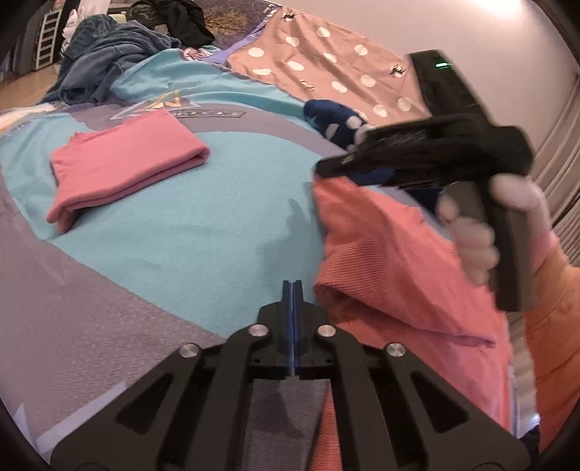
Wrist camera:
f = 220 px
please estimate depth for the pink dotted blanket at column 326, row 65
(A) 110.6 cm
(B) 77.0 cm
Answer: B
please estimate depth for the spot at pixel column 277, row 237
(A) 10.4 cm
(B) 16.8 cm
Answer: B
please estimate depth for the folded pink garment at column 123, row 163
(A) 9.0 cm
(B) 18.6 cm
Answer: B
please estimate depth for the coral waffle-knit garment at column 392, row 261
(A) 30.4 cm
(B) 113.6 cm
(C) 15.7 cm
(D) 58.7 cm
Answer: C
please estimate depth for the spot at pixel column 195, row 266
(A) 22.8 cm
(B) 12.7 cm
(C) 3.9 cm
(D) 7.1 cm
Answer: B
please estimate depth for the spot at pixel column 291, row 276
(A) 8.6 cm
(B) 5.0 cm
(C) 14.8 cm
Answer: C
